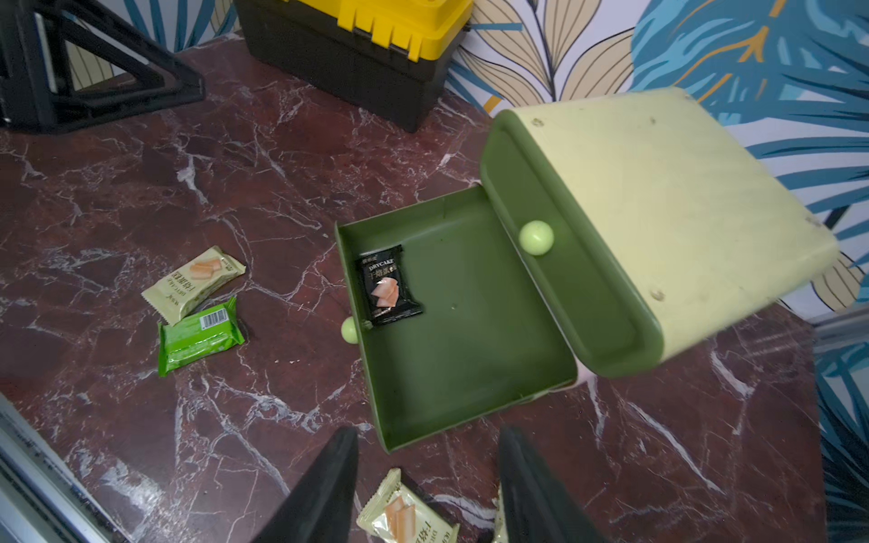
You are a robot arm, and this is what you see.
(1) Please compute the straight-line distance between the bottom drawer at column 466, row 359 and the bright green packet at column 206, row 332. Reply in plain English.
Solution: My estimate is 269 millimetres.
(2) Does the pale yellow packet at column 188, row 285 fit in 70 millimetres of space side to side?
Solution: yes
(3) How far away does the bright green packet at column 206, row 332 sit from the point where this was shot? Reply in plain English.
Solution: That's 317 millimetres.
